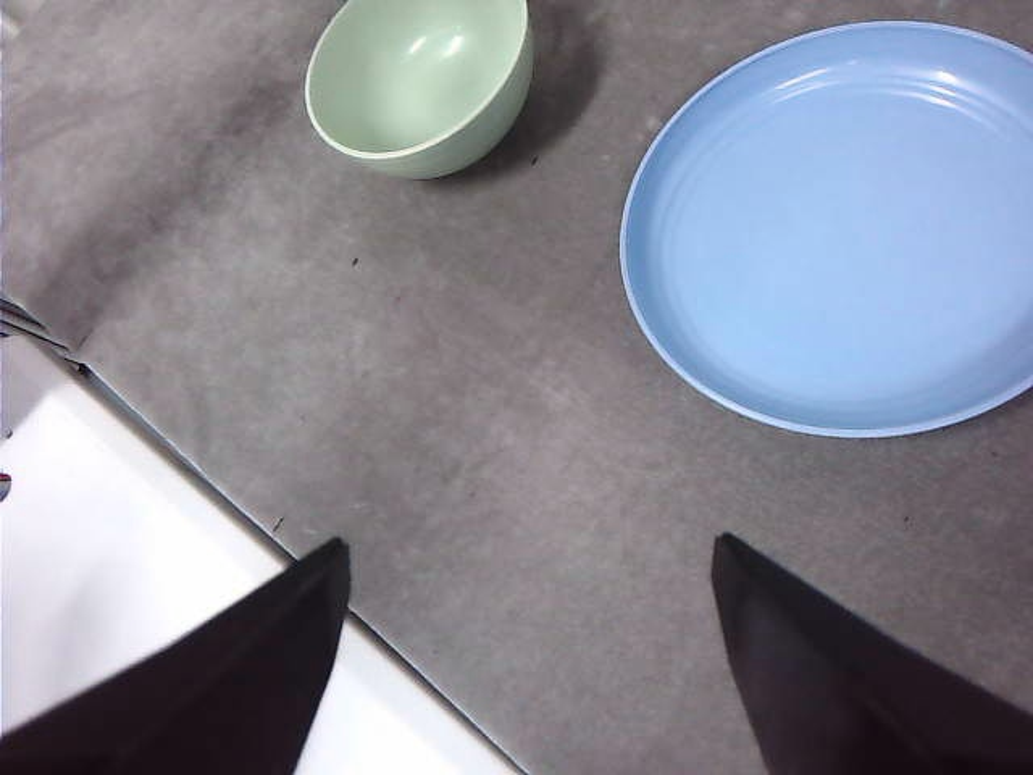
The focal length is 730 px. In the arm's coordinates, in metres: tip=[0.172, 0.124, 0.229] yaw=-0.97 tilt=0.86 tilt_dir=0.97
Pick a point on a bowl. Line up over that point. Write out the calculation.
Bowl: at (422, 81)
Where the gripper would land: (720, 648)
Gap right in the image ~ -0.149 m
Gap up in the image ~ 0.341 m
Image right, in the arm's axes = (cos(yaw), sin(yaw)) = (cos(-0.97), sin(-0.97)) = (0.565, -0.825)
Image up, in the arm's axes = (-sin(yaw), cos(yaw)) = (0.825, 0.565)
Move = gap right * image right + gap up * image up = -0.149 * (0.565, -0.825) + 0.341 * (0.825, 0.565) = (0.197, 0.316) m
New position = tip + move = (0.172, 0.124) + (0.197, 0.316) = (0.369, 0.440) m
Distance to move = sqrt(0.197**2 + 0.316**2) = 0.372 m
Lined up before moving (within 0.02 m)? 0.372 >= 0.02, so no
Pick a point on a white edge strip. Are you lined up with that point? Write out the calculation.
White edge strip: at (115, 533)
Where the gripper would land: (720, 648)
Gap right in the image ~ -0.341 m
Gap up in the image ~ 0.069 m
Image right, in the arm's axes = (cos(yaw), sin(yaw)) = (cos(-0.97), sin(-0.97)) = (0.565, -0.825)
Image up, in the arm's axes = (-sin(yaw), cos(yaw)) = (0.825, 0.565)
Move = gap right * image right + gap up * image up = -0.341 * (0.565, -0.825) + 0.069 * (0.825, 0.565) = (-0.136, 0.320) m
New position = tip + move = (0.172, 0.124) + (-0.136, 0.320) = (0.036, 0.444) m
Distance to move = sqrt((-0.136)**2 + 0.320**2) = 0.348 m
Lined up (within 0.02 m)? 0.348 >= 0.02, so no
